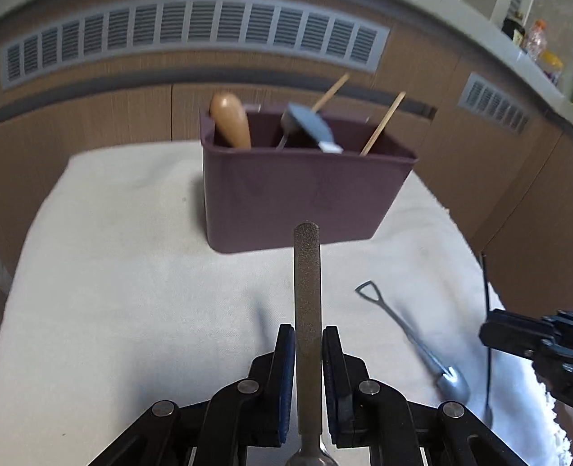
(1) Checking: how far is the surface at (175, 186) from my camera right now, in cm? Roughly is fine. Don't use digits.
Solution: thirty centimetres
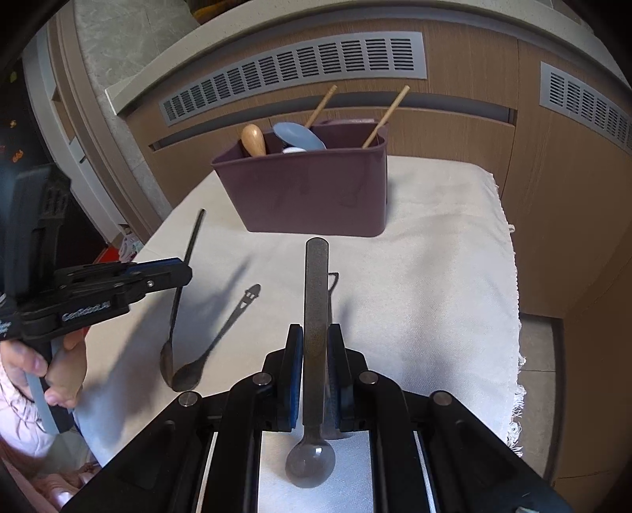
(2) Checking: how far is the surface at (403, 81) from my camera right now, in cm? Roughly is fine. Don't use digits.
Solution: twenty-six centimetres
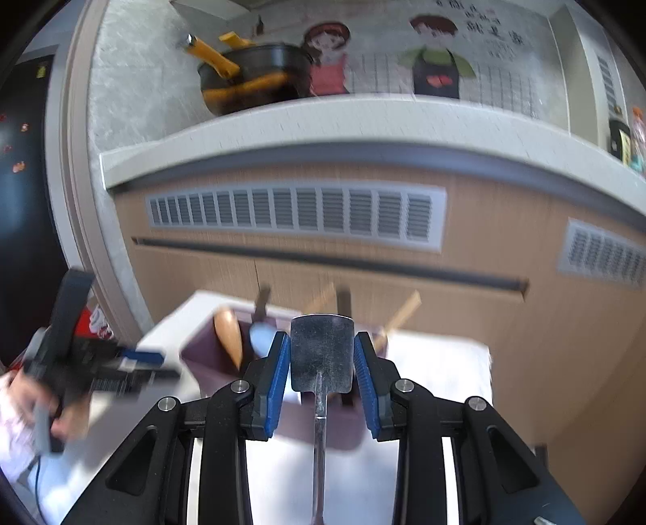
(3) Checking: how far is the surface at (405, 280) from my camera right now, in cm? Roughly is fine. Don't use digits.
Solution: thirty-three centimetres
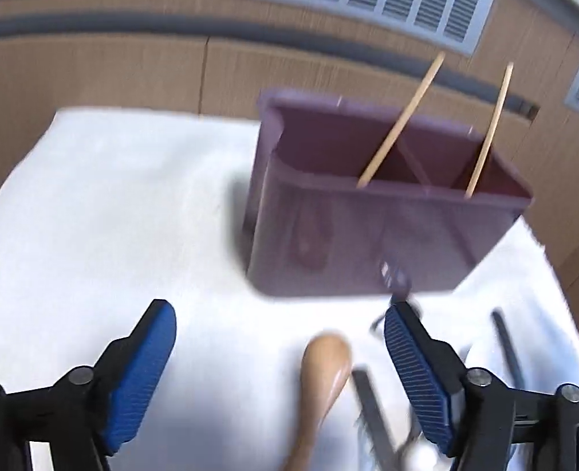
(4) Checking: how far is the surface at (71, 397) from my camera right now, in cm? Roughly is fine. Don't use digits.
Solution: six centimetres
